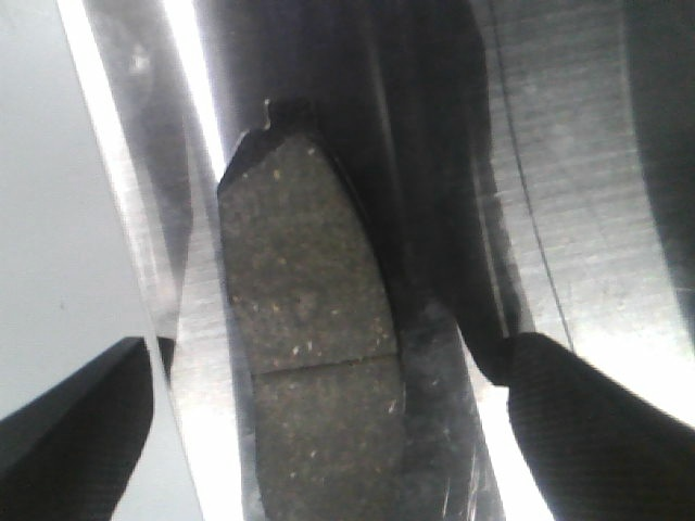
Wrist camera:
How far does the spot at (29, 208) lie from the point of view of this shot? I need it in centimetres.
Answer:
Its depth is about 15 cm.
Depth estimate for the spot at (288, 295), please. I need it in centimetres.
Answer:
About 12 cm.
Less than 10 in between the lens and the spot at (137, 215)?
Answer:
yes
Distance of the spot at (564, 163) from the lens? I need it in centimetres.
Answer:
12 cm.
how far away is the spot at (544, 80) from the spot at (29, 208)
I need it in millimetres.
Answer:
Best guess: 136 mm.
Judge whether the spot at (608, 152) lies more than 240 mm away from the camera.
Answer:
no
